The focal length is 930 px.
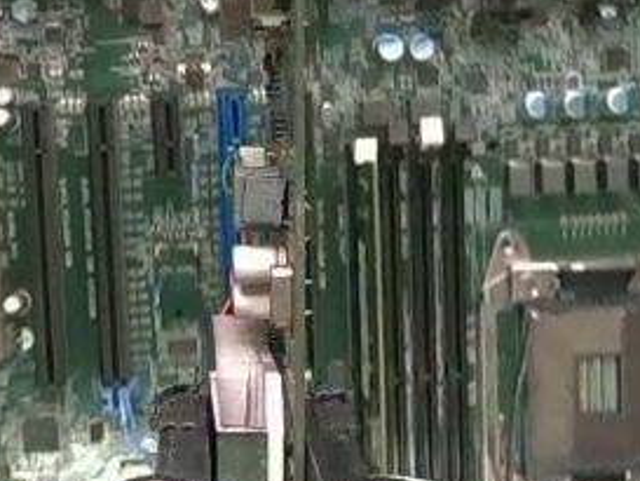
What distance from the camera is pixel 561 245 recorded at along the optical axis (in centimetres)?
31.2

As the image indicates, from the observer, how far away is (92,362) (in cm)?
29.4

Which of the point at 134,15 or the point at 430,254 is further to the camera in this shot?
the point at 430,254

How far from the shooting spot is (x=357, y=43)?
0.960 ft

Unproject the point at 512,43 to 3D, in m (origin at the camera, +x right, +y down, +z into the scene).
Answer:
(0.061, -0.063, 0.300)

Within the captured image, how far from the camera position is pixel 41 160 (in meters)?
0.275

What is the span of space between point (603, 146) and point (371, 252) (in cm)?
8.2

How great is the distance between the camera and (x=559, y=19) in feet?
0.988

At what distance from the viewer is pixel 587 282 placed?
0.314 m

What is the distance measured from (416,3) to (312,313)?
10.4 centimetres

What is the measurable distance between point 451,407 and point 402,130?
0.094 m

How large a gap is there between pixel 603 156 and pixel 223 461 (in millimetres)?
212

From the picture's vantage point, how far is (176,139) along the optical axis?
0.281 m

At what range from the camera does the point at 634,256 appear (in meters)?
0.313

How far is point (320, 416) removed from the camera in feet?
0.476

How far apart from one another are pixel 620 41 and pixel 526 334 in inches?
3.90

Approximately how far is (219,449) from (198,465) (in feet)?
0.039

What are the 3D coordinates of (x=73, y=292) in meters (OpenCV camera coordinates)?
(-0.078, 0.017, 0.290)

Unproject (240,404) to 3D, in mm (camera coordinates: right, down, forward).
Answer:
(-12, 24, 141)
